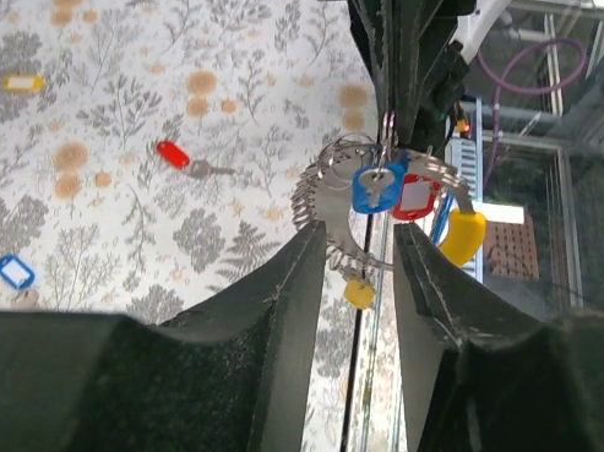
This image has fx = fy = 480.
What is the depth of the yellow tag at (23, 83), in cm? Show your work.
True size ≈ 5.0 cm
Opposite edges: (4, 83), (43, 83)
Size in pixels = 43 − 4 = 39 px
Depth = focal length × true size / size in pixels = 480 × 5.0 / 39 = 61.5 cm
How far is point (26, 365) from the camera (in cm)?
3.1
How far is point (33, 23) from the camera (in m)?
0.667
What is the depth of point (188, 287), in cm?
50.7
